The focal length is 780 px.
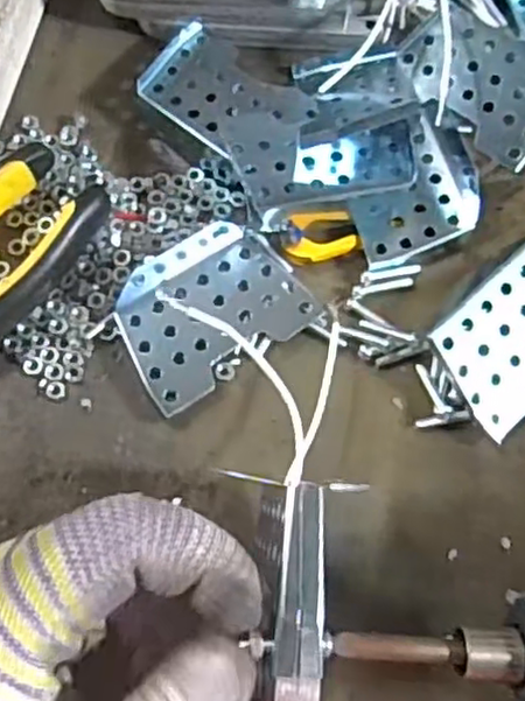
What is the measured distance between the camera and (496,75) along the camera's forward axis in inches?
12.61

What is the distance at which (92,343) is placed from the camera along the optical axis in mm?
288

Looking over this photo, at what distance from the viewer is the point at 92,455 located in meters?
0.28

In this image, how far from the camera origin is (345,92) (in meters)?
0.30

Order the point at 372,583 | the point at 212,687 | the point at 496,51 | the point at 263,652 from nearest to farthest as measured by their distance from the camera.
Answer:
the point at 212,687 → the point at 263,652 → the point at 372,583 → the point at 496,51

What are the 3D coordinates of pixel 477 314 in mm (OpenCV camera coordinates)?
(76, -13, 279)

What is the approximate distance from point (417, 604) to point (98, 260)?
0.17m

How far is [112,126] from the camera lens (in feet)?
1.06

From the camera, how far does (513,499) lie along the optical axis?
0.28 metres

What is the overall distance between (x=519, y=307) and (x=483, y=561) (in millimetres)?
89

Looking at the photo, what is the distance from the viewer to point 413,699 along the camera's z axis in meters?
0.25

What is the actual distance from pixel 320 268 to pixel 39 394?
0.12 metres

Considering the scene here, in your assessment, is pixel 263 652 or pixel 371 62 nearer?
pixel 263 652

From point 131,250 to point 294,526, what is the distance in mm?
143

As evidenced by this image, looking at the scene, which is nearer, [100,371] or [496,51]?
[100,371]

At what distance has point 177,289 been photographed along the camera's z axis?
289 mm

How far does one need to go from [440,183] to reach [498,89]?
0.163 ft

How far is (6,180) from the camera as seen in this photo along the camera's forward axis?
0.938 feet

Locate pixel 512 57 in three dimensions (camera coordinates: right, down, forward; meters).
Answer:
(0.102, -0.120, 0.319)

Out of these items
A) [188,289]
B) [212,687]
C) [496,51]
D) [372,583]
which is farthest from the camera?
[496,51]

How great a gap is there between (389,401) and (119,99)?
0.17m

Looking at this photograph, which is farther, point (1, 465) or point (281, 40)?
point (281, 40)

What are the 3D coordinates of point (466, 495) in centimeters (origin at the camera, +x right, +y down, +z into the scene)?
(7.0, 5.0, 27.3)
